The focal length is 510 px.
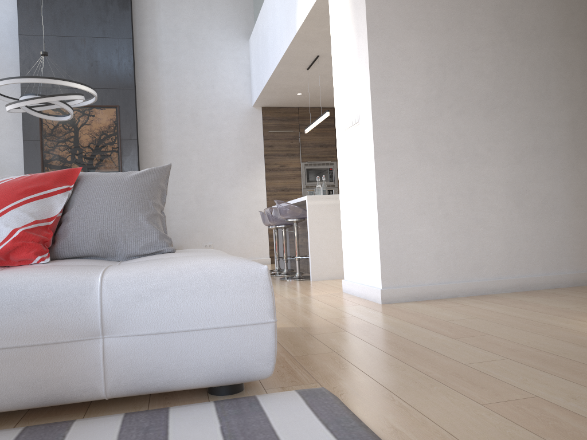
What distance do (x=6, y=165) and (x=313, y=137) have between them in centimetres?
454

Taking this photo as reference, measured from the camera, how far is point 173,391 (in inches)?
65.8

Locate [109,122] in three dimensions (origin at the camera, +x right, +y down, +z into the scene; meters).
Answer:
(-2.61, -1.39, 7.22)

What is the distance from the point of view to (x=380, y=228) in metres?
3.33

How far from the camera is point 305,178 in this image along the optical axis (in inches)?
323

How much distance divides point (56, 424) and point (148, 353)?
0.99 feet

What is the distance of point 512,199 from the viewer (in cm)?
356

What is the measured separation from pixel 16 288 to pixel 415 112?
8.91 feet

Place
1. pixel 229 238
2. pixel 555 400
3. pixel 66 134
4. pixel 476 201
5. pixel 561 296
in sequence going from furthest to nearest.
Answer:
pixel 229 238 > pixel 66 134 > pixel 476 201 > pixel 561 296 > pixel 555 400

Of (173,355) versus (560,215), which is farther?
(560,215)

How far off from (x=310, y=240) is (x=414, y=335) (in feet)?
9.07

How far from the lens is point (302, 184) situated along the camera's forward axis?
817 centimetres

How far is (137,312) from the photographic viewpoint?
145cm

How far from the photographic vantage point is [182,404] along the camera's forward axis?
1540 mm

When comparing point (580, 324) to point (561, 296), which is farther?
point (561, 296)

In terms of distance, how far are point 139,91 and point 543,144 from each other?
591cm

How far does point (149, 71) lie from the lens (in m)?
7.69

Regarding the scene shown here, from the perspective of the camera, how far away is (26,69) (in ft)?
23.0

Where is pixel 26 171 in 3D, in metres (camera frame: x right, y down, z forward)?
(-3.65, -0.66, 6.96)

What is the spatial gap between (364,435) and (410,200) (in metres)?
2.35

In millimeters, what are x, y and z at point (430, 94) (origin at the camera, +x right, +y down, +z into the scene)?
(925, -847, 3438)

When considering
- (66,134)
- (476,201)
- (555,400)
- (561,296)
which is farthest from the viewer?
(66,134)

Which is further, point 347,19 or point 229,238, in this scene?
point 229,238
